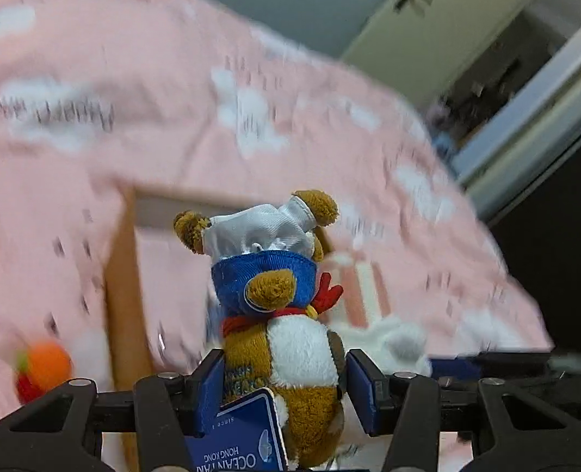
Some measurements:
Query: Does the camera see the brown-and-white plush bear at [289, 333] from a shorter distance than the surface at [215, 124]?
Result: Yes
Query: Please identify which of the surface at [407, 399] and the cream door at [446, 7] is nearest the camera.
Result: The surface at [407, 399]
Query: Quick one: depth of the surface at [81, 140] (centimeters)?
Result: Approx. 46.3 centimeters
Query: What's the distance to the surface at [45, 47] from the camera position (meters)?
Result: Approx. 0.442 meters
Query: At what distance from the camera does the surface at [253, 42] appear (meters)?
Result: Approx. 0.983 meters
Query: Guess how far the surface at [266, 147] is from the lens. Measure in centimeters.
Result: Approx. 69.0 centimeters
